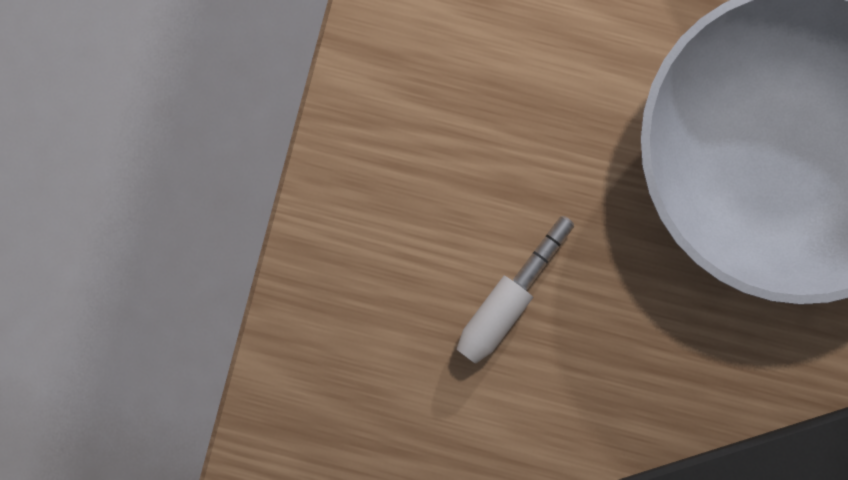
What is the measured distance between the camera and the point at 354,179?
0.491 metres

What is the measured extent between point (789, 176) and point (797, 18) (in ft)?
0.185

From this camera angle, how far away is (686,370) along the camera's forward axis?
0.486 metres

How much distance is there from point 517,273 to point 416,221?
0.136ft

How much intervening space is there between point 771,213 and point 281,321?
0.594 feet

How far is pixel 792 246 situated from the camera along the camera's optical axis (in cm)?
48.1

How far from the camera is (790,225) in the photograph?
19.10 inches

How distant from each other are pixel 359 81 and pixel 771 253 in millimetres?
161

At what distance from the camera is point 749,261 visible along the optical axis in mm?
474

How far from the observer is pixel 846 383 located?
0.486 m

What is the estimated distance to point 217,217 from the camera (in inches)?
50.34

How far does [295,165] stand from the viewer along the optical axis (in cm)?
49.1

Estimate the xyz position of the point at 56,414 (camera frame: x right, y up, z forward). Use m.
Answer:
(-0.346, -0.164, 1.268)

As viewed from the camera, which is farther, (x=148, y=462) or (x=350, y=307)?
(x=148, y=462)

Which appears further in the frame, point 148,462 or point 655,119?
point 148,462

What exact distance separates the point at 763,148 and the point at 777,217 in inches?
1.00

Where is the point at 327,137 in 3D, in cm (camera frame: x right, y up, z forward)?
(-3.5, 3.7, 49.2)

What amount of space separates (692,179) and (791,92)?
0.160 feet

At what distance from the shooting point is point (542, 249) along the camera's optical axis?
47.9 cm

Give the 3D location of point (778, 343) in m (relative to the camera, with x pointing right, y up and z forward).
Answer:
(0.128, -0.037, 0.487)
